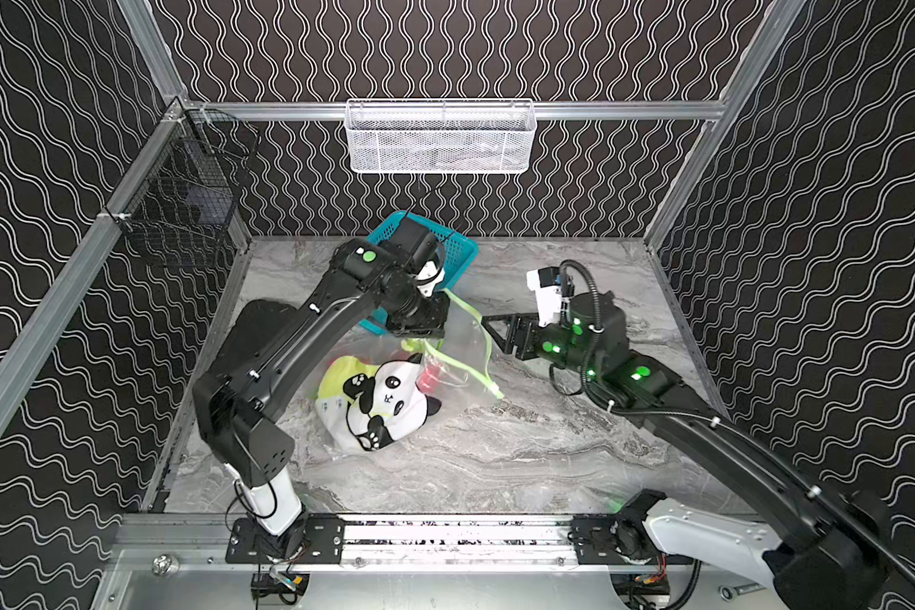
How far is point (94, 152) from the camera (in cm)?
71.5
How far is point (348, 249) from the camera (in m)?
0.539
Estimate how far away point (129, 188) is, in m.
0.763
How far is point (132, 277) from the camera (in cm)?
80.9
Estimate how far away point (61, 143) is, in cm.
64.5
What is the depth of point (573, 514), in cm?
79.6
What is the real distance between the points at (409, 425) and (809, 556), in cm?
53.7
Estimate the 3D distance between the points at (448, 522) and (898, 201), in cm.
132.2
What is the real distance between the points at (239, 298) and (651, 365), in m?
0.963
